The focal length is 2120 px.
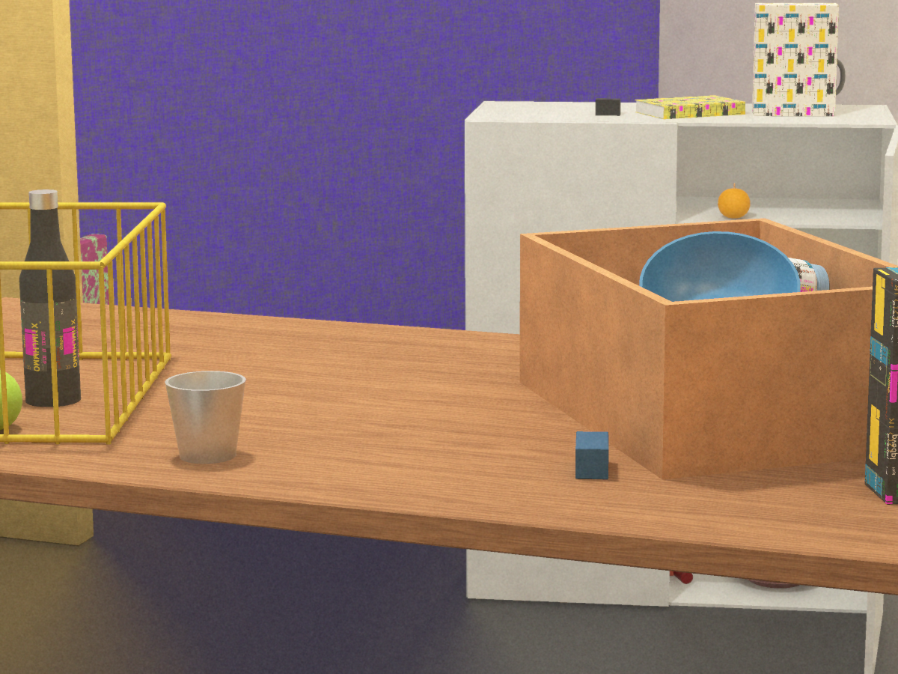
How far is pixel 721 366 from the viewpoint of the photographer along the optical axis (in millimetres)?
2013

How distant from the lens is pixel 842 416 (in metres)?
2.066

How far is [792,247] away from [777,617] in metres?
1.903

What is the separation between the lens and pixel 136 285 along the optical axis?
2.299 metres

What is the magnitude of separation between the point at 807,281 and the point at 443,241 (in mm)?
4225

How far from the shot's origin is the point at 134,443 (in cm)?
215.3

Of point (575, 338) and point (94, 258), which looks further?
point (94, 258)

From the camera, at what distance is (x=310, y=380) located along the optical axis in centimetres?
240.7

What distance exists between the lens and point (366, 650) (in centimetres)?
397.1

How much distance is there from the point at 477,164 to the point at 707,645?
1.008m

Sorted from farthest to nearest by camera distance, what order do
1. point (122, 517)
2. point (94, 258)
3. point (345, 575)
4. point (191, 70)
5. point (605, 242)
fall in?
point (191, 70), point (94, 258), point (122, 517), point (345, 575), point (605, 242)

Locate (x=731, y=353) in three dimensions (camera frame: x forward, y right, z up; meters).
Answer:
(2.014, 0.269, -0.015)

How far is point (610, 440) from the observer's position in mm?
2140

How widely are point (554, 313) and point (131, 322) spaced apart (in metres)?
0.452

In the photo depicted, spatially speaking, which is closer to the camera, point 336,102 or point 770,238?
point 770,238

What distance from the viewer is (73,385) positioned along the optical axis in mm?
2306

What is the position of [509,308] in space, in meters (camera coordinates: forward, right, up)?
(4.090, 0.116, 0.056)
